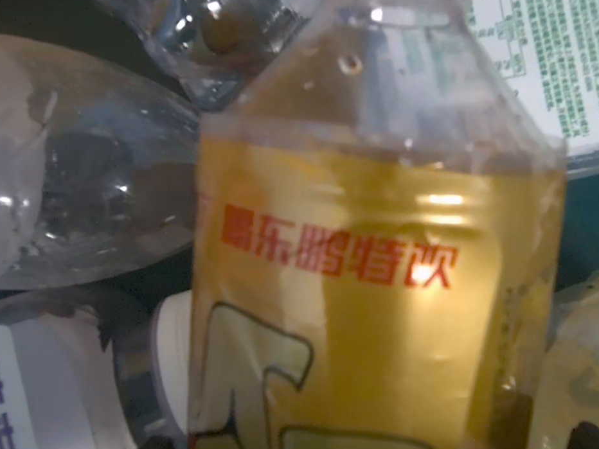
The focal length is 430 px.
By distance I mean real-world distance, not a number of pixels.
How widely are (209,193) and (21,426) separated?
86 mm

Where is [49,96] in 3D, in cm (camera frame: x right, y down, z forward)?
(-5.6, -2.8, 10.7)

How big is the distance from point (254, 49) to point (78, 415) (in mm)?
96

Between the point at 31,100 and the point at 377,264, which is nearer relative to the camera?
the point at 377,264

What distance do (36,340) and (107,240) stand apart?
2.7 centimetres

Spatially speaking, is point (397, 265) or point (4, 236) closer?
point (397, 265)

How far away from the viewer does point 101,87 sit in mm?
111

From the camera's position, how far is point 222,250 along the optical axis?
0.066 m

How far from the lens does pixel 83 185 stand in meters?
0.110

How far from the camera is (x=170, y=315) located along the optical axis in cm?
12.1

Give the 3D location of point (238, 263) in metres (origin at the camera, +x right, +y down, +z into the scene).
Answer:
(-0.008, 0.005, 0.064)

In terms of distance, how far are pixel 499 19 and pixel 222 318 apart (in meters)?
0.104

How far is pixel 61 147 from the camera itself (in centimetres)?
10.8

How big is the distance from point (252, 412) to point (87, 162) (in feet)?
0.237

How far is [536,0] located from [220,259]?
11.0cm

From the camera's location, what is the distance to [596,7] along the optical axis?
0.109 meters

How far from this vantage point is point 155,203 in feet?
0.382

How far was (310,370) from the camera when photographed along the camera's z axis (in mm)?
60

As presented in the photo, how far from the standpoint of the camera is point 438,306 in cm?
5.5

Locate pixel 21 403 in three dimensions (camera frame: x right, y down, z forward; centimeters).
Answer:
(-6.5, 4.0, 11.7)
